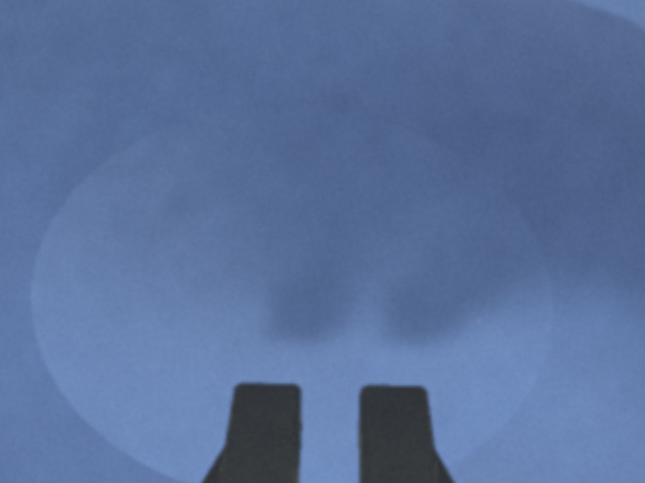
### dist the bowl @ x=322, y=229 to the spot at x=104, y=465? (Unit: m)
~0.052 meters

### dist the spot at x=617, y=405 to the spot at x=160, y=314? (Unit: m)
~0.060 meters

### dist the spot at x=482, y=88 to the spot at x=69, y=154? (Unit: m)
~0.045 meters

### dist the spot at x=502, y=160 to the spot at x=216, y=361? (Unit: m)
~0.048 meters

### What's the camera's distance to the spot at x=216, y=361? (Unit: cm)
~11.2 centimeters

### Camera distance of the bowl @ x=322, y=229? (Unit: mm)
~99 millimeters

